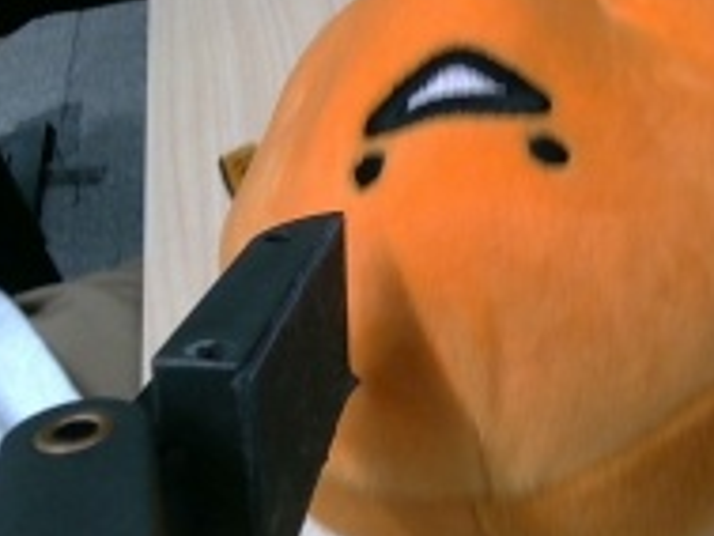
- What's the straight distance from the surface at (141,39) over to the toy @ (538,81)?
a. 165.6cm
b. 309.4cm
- a.
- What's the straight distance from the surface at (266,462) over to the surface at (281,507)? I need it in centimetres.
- 0.7cm
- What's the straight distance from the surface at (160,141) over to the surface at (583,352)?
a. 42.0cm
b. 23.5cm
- b.
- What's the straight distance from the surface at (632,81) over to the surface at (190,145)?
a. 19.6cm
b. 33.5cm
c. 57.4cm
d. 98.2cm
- a.
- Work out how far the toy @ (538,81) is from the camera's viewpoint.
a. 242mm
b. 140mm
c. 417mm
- b.
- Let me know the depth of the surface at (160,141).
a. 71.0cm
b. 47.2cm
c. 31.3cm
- c.
